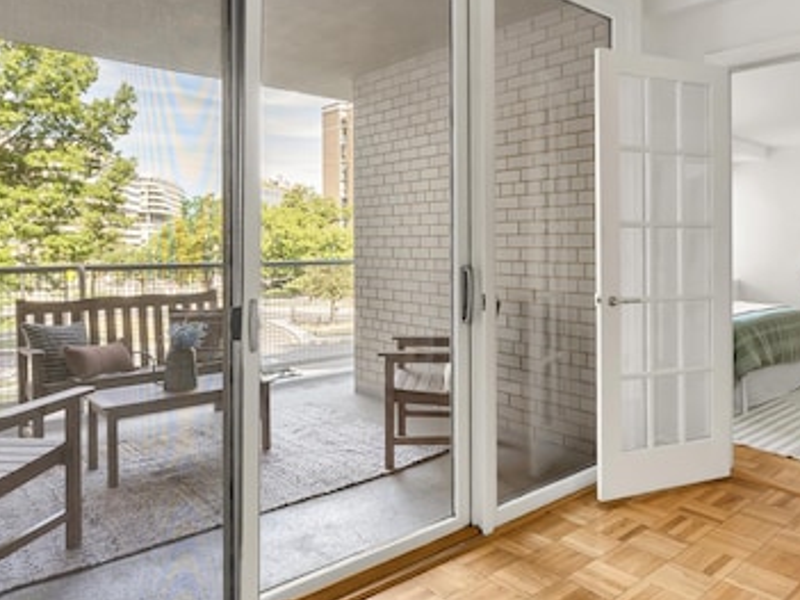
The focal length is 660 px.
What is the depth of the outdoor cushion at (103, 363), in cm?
168.4
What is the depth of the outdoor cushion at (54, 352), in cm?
160.6
